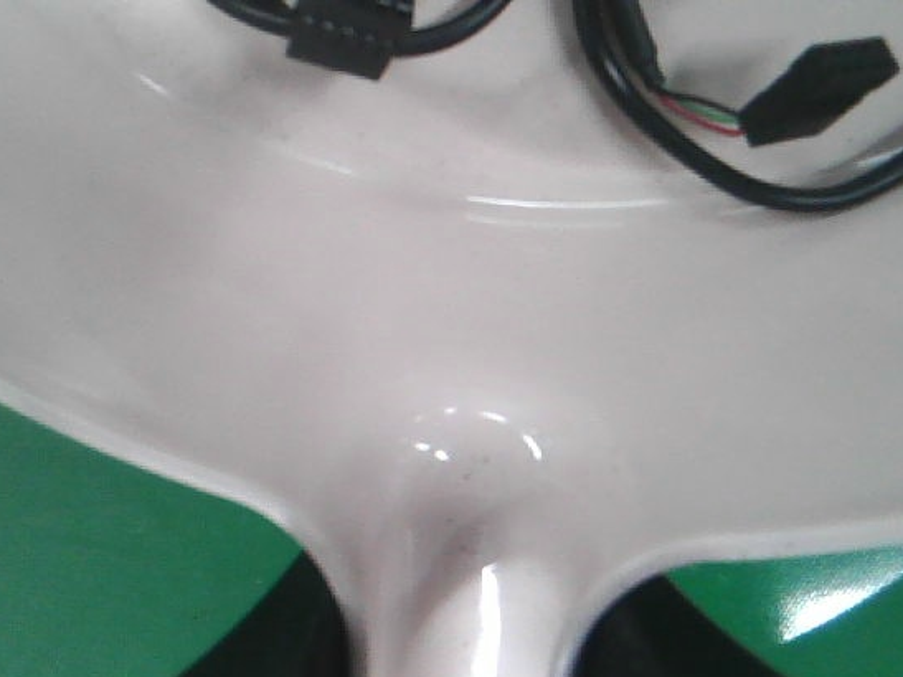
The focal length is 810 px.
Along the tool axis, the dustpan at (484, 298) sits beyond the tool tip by one inch.
